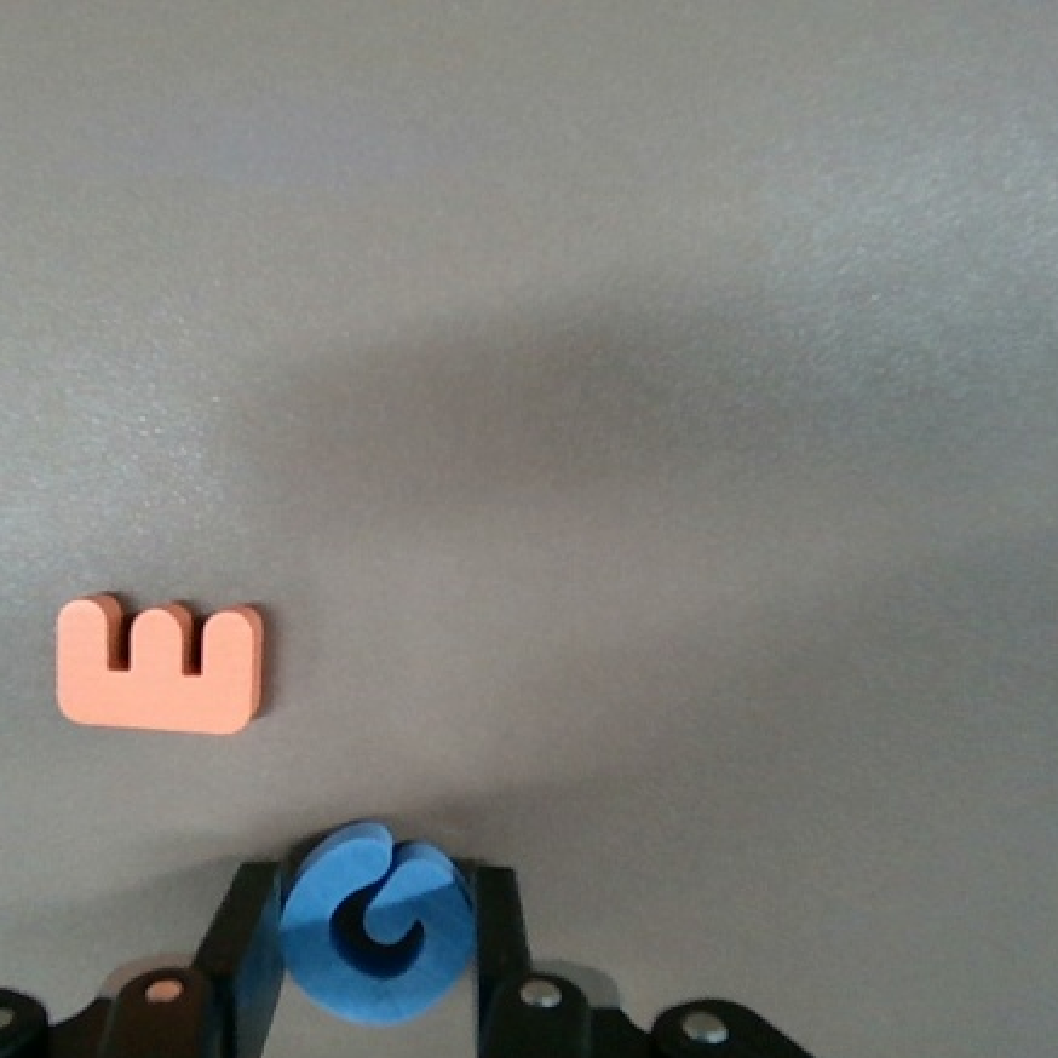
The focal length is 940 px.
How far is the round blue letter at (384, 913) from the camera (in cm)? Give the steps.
Physical span ≈ 3.1 cm
Endpoints: (336, 1012), (420, 843)
Span in the image = √((420 − 336)² + (1012 − 843)²) = 189 px
Depth = focal length × physical span / span in the image = 940 × 3.1 / 189 = 15.4 cm
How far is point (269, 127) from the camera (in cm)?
14.4
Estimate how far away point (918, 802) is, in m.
0.160
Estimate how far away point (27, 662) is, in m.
0.156
